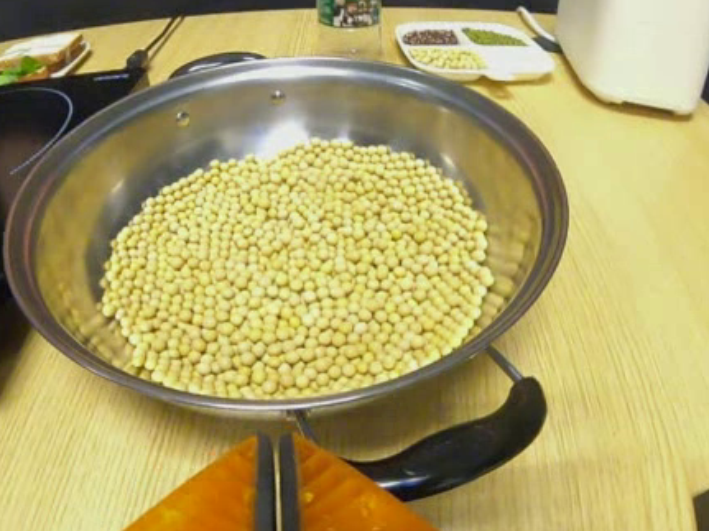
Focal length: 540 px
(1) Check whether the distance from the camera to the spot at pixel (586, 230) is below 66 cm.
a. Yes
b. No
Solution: a.
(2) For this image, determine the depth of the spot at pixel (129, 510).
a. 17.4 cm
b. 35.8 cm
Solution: a.
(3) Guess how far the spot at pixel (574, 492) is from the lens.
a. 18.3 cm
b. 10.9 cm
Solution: a.
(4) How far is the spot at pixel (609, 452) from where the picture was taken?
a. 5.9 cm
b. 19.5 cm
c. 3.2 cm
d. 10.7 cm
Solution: b.
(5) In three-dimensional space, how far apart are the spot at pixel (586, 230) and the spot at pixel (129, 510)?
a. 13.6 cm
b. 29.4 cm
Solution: b.
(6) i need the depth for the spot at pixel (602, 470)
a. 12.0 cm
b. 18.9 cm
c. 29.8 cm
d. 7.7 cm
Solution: b.
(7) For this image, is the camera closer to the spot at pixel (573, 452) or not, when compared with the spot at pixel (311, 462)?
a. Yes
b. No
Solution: b.
